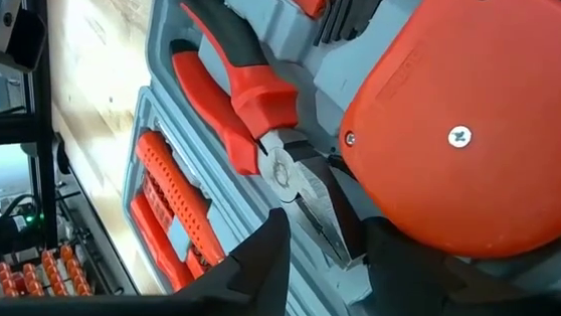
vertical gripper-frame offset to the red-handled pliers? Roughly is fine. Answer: 10 mm up
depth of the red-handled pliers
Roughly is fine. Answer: 99 mm
